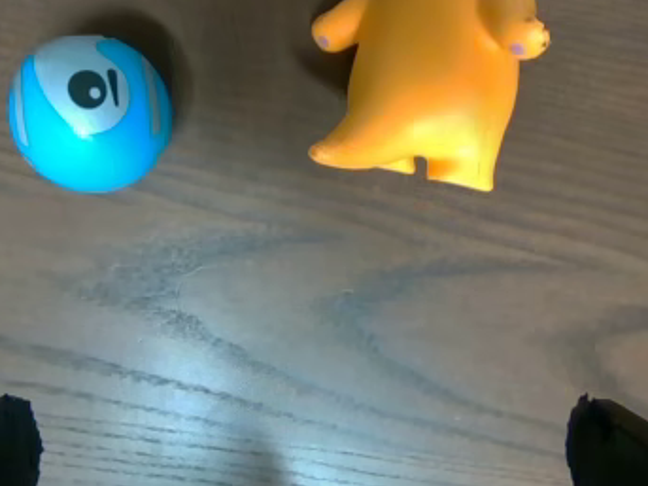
Query: On which side should I place a label so it stays clear of the yellow toy, right or left?
A. right
B. left
Result: B
Query: If you index the photo as a matrix with rows counted from the top, does the blue ball sit in a later row than the yellow toy?
A. yes
B. no
Result: A
Query: Trimming the picture strip by strip from its bottom, does the blue ball survive longer than the yellow toy?
A. no
B. yes
Result: A
Query: If the arm is centered on the blue ball and needs to be centered on the yellow toy, does it move right or left in the camera view?
A. left
B. right
Result: B
